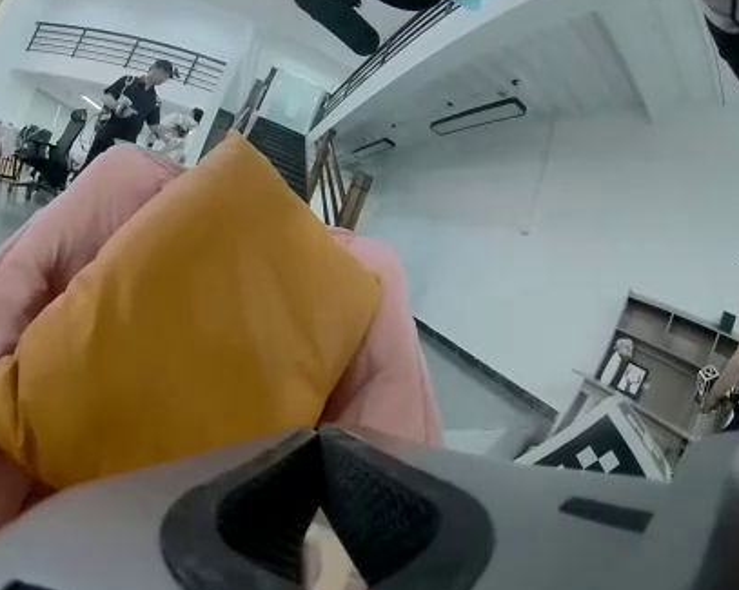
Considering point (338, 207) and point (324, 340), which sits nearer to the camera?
point (324, 340)

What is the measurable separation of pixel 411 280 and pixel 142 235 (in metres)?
3.41

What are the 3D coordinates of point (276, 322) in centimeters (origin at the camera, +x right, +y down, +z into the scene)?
(-10.4, 3.2, 29.8)

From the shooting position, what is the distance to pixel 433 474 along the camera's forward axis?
0.06 metres

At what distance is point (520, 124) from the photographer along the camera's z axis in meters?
2.59

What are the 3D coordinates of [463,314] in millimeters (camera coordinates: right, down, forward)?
(951, 199, 2767)

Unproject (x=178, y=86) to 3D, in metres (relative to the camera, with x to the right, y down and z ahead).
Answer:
(-3.670, -4.366, 3.901)

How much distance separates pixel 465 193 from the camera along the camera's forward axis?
3.10m

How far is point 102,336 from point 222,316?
114 millimetres

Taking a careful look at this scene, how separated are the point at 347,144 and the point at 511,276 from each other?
3881mm

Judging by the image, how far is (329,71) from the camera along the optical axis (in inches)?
216.97

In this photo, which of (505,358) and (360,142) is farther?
(360,142)

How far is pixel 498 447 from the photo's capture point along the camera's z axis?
58.76 inches

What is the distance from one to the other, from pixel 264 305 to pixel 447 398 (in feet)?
8.30

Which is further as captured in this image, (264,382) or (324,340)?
(324,340)

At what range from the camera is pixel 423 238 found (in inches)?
138.62

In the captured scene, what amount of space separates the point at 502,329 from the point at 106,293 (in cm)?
264.3

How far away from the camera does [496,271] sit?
2.58 m

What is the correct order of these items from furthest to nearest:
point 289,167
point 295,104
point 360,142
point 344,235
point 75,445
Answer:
1. point 295,104
2. point 360,142
3. point 289,167
4. point 344,235
5. point 75,445

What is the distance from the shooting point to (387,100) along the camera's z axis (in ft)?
9.21

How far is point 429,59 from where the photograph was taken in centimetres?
193.1

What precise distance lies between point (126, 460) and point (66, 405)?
0.07 metres

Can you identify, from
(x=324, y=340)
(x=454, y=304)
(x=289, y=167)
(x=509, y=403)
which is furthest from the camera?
(x=289, y=167)
